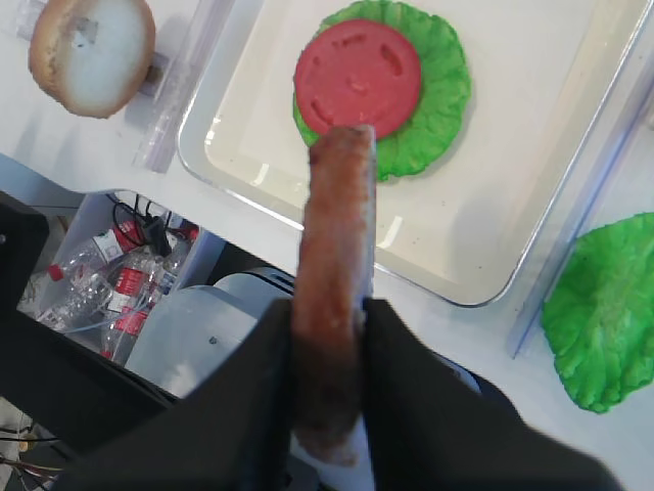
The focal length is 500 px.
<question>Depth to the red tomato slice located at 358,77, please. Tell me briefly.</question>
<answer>32.9 centimeters, roughly.</answer>
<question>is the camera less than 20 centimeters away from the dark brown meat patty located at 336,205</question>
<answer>Yes</answer>
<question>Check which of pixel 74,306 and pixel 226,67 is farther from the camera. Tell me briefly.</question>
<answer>I think pixel 74,306.</answer>
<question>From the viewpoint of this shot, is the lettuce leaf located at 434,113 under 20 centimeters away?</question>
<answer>No</answer>
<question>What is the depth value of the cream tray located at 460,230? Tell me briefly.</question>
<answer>I'd say 34.4 centimeters.</answer>
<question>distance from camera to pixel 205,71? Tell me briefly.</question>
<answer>The camera is 36.1 centimeters from pixel 205,71.</answer>
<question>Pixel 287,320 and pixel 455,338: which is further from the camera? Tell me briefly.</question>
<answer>It's pixel 455,338.</answer>
